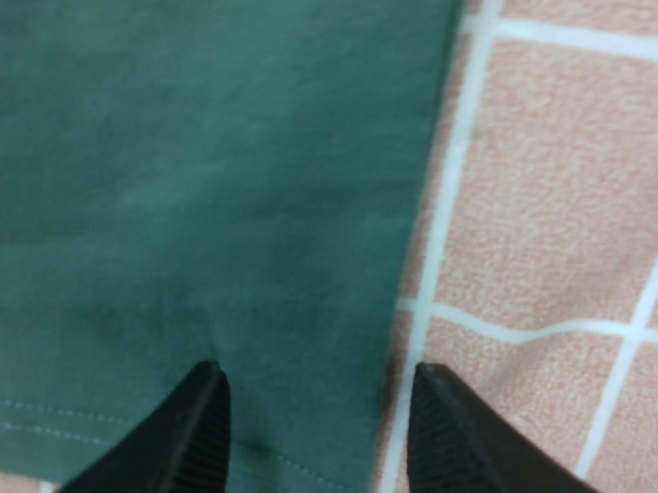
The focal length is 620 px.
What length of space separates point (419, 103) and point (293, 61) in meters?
0.02

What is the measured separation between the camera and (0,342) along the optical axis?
0.12 metres

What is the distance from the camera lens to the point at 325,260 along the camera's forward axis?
11.1cm

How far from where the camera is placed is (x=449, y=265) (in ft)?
0.36

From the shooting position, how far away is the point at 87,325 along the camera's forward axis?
0.12m

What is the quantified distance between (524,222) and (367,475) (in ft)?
0.21

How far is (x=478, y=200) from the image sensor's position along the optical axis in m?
0.10

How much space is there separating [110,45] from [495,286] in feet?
0.25

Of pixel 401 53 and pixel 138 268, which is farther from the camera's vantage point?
pixel 138 268

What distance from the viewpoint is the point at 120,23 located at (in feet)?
0.31

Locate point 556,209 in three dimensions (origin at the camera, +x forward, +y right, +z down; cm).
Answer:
(10.3, 3.7, -0.6)

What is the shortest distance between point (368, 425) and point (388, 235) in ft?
0.14

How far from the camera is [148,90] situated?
0.321 ft

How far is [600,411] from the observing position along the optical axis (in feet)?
0.40

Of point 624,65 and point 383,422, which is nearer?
point 624,65

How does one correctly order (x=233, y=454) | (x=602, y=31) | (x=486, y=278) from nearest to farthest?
1. (x=602, y=31)
2. (x=486, y=278)
3. (x=233, y=454)

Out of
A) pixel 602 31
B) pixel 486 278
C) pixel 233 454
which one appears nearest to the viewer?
pixel 602 31

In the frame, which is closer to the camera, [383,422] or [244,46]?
[244,46]

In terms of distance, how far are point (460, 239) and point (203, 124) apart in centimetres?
4.7

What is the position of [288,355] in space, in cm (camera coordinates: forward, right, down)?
(12.1, -0.8, 2.2)

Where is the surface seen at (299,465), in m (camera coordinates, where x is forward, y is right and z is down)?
(0.133, -0.006, 0.047)

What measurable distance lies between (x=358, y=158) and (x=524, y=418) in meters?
0.06

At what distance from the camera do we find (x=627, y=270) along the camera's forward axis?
4.24 inches
